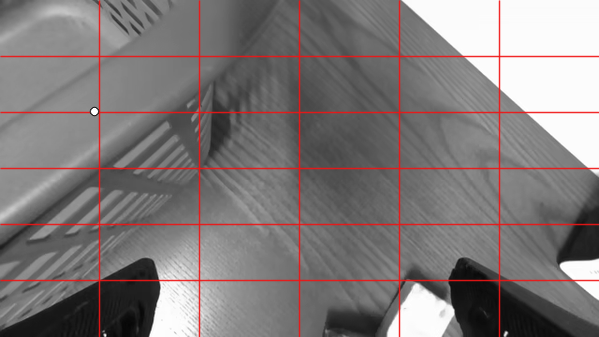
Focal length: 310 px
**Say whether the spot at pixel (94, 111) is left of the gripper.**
yes

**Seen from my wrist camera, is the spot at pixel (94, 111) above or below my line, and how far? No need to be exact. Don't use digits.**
five centimetres up

